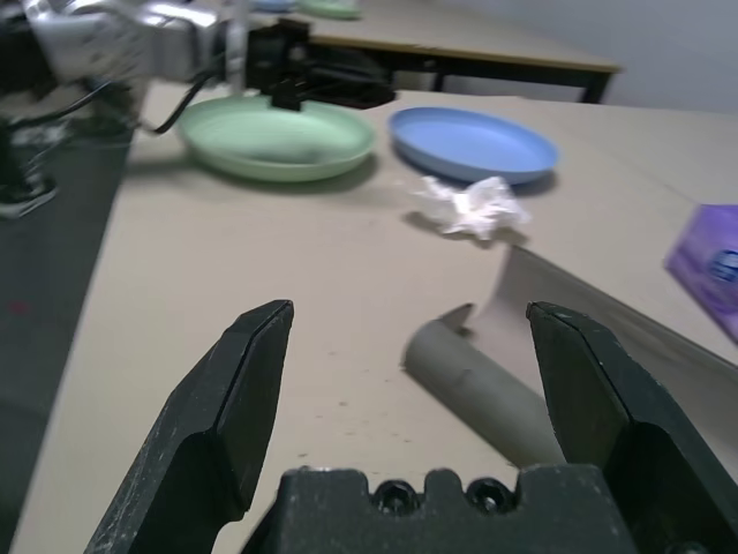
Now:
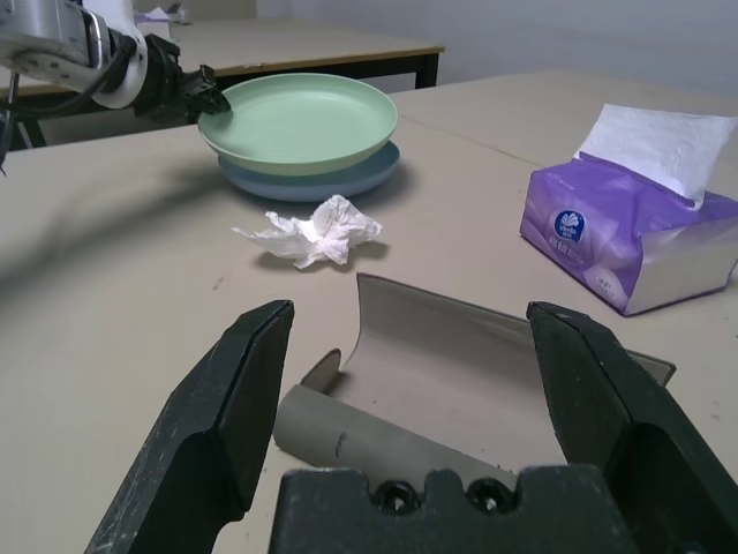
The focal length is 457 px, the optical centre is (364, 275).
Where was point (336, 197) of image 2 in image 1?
[493, 179]
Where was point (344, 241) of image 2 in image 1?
[490, 220]
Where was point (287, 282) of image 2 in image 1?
[428, 242]
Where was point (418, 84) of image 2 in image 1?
[583, 99]
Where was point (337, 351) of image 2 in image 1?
[470, 306]
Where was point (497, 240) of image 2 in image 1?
[639, 263]
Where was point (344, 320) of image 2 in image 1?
[475, 287]
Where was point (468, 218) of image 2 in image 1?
[613, 236]
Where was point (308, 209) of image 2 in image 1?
[461, 185]
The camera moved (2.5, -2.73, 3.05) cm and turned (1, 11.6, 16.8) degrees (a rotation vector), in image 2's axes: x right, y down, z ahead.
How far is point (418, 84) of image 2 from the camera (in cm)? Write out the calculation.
Same point in image 1: (583, 99)
Lens distortion: small
Without the rotation = (583, 99) rotated by (-1, -11.6, -16.8) degrees = (425, 79)
Parallax in x = 425 − 418 = 7 px, too small to triangulate
Depth by eye ≈ 148.7 cm
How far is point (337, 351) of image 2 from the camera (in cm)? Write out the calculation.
Same point in image 1: (470, 306)
Lens distortion: small
Without the rotation = (470, 306) rotated by (-1, -11.6, -16.8) degrees = (382, 295)
Parallax in y = 295 − 351 = -56 px
Pixels from centre = 295 − 275 = 20 px
Depth = (focal length × move down − pixels from centre × move ahead) / parallax = (457 × (-2.73) − 20 × 3.05) / (-56) = (-1247.61 − 61) / (-56) = -1308.61 / (-56) = 23.4 cm
